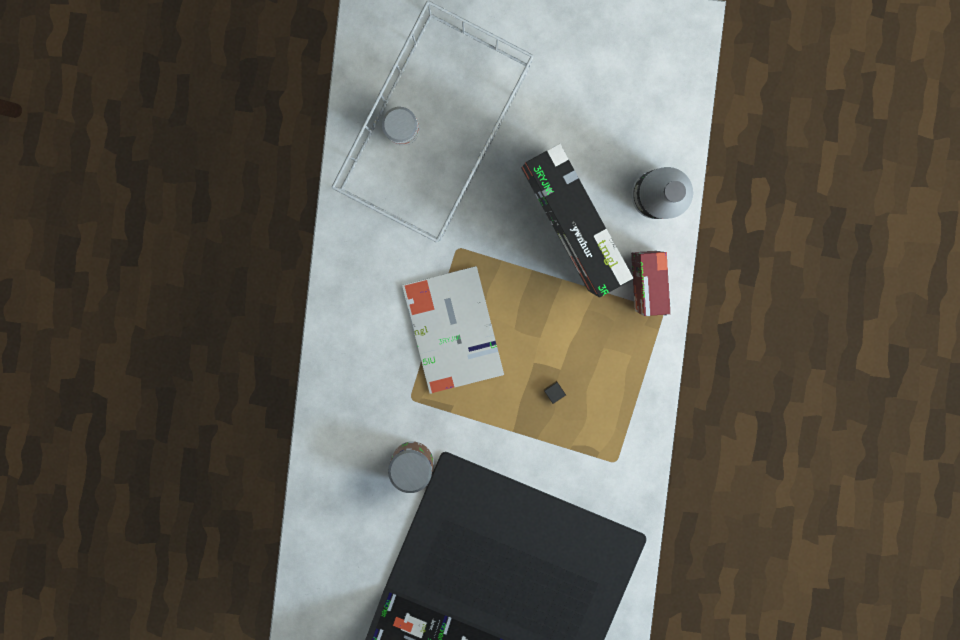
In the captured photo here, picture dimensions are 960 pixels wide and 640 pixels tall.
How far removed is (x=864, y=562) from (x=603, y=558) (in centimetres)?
89.6

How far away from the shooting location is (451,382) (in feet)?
9.870

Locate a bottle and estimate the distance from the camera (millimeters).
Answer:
[662,193], 2744 millimeters

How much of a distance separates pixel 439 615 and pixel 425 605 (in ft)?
0.091

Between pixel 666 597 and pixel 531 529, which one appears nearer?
pixel 531 529

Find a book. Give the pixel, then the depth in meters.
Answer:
(453, 329), 3.004 meters

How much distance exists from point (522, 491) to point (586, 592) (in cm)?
18.9

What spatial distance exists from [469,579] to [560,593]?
14.5 centimetres

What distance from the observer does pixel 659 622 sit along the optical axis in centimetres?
373.0

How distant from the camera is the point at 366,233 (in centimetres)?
300.9

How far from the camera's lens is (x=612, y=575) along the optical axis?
9.922 ft

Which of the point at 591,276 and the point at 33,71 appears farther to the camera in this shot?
the point at 33,71

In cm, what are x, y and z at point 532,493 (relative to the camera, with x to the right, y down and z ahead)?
(8.2, 27.2, 301.8)

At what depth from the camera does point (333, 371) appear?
3.020m

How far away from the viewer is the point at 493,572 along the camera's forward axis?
302.3cm

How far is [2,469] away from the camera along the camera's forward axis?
12.180ft

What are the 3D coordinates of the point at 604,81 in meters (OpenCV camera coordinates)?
(0.194, -0.372, 2.998)

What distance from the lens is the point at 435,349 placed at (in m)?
3.006

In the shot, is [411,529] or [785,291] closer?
[411,529]
